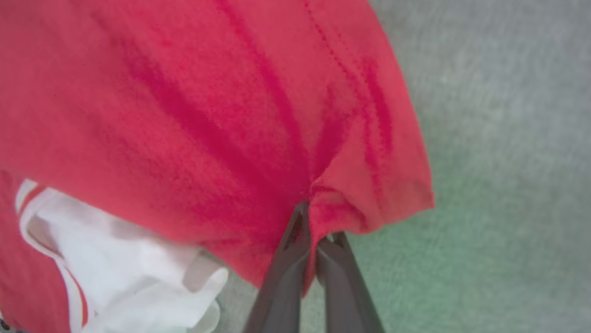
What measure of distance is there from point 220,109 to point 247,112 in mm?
10

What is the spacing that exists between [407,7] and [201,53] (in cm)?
7.7

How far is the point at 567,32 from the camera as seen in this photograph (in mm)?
83

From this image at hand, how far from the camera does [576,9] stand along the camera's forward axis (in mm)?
80

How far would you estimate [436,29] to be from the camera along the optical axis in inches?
3.67

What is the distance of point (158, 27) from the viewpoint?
99 millimetres

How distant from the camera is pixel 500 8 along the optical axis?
8.6 centimetres

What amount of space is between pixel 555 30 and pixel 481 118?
0.04 m

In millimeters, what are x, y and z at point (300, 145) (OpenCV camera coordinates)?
(2, -8, 104)

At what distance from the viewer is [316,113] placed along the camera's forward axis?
96 millimetres

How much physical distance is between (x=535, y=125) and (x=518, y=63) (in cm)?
2.3

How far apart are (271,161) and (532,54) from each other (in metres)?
0.10

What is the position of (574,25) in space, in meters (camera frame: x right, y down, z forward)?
(0.094, -0.048, 0.082)

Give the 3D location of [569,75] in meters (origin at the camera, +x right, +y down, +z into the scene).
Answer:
(0.095, -0.032, 0.086)

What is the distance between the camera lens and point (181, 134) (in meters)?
0.10

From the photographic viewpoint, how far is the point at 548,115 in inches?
3.53

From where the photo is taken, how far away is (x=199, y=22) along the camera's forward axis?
98 millimetres
